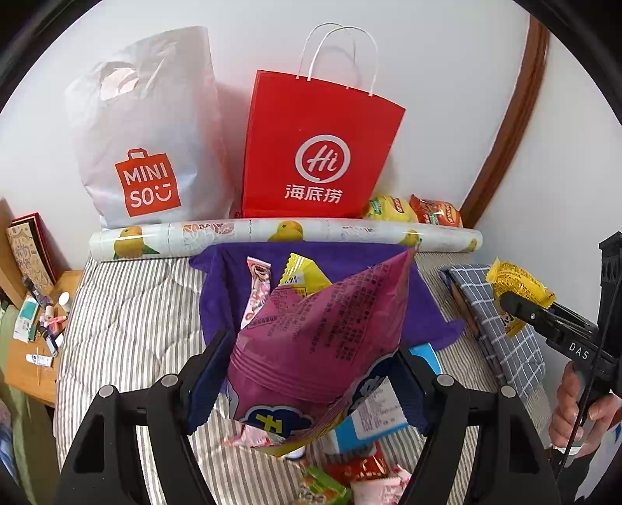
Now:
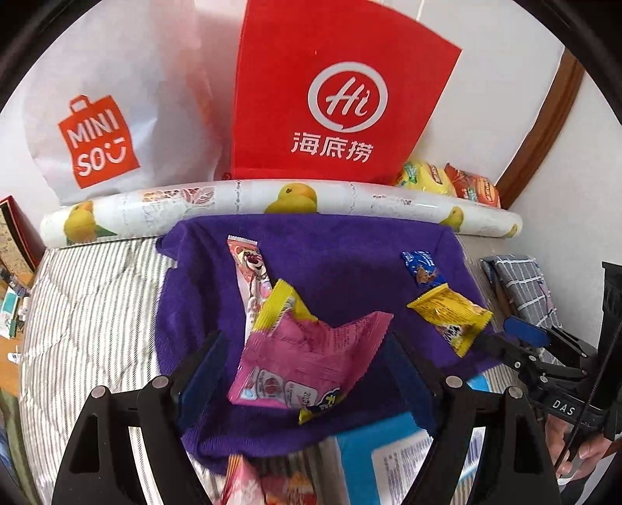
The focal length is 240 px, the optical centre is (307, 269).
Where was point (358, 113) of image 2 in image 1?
[330, 169]
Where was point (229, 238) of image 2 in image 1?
[248, 259]
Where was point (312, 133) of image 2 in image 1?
[299, 184]
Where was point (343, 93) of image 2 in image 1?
[319, 156]
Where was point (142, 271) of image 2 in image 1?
[179, 280]
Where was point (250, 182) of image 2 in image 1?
[257, 220]
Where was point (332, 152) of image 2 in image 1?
[313, 197]
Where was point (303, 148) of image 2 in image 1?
[293, 195]
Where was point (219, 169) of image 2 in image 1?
[233, 209]
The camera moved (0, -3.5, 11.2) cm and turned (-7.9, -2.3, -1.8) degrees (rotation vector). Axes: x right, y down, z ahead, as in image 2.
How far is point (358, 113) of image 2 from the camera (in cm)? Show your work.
Match in image 1: (330, 169)
Lens distortion: too large to triangulate
Depth ≈ 21.0 cm
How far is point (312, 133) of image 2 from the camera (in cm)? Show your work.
Match in image 1: (299, 184)
Lens distortion: too large to triangulate
Depth ≈ 22.8 cm
